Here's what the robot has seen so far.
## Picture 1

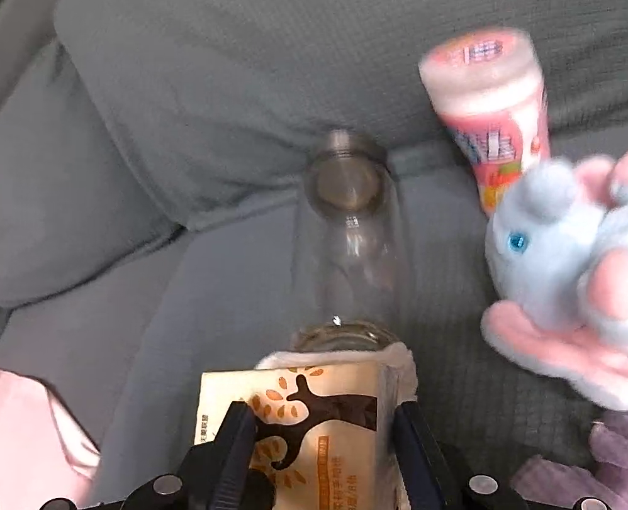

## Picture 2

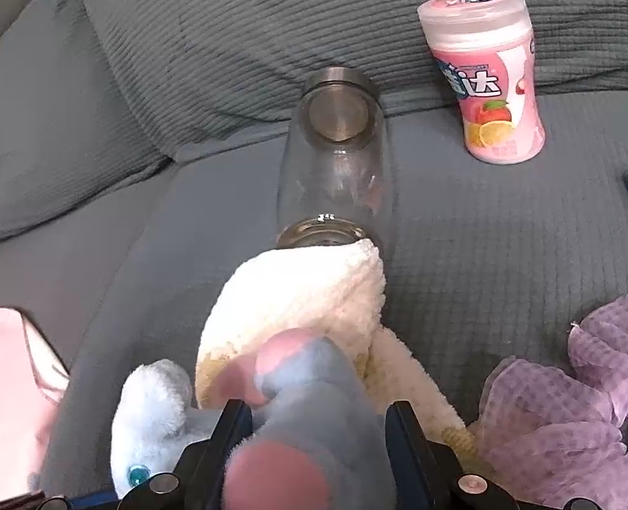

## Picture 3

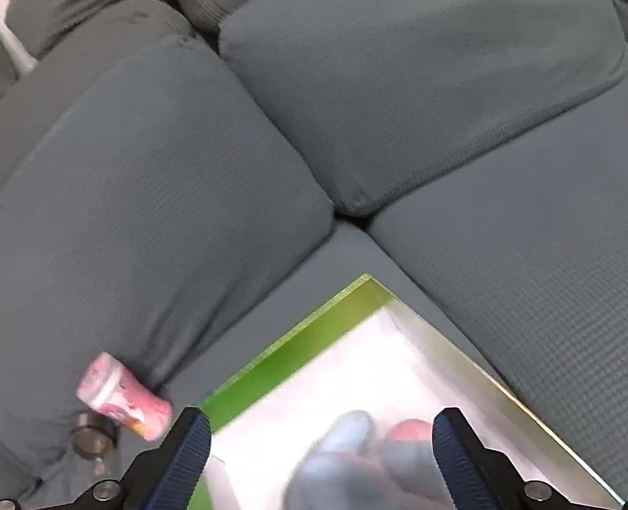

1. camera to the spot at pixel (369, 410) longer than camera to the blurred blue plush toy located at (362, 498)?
Yes
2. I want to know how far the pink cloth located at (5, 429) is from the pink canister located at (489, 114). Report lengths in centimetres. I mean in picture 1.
About 69.5 centimetres, straight-line.
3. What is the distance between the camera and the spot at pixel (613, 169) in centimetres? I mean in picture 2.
It's about 18.8 centimetres away.
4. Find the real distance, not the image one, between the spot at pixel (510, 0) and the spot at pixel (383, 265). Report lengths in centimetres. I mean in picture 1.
That's roughly 18.8 centimetres.
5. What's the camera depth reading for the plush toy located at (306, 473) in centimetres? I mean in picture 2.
It's roughly 8.2 centimetres from the lens.
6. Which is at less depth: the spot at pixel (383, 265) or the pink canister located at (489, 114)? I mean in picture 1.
The closer one is the pink canister located at (489, 114).
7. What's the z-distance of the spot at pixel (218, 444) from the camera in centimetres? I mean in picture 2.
Estimated at 8.9 centimetres.
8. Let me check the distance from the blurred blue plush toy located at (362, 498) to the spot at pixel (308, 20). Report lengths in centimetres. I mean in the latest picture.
Somewhere around 49.0 centimetres.
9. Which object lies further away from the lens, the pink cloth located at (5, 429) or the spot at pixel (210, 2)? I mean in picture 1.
That's the pink cloth located at (5, 429).
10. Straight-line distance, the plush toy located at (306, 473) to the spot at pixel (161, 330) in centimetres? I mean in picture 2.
About 22.1 centimetres apart.
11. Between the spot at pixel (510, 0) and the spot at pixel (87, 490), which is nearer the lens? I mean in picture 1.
The spot at pixel (510, 0).
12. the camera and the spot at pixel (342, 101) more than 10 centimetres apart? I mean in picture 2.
Yes
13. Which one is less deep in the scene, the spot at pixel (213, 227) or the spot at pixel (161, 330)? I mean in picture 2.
The spot at pixel (161, 330) sits closer.
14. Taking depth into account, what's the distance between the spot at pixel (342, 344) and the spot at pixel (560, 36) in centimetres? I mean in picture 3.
Around 56.5 centimetres, point to point.
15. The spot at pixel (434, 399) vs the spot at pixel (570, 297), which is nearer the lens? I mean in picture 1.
The spot at pixel (570, 297) sits closer.
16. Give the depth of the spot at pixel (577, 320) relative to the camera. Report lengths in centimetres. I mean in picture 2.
15.1 centimetres, roughly.
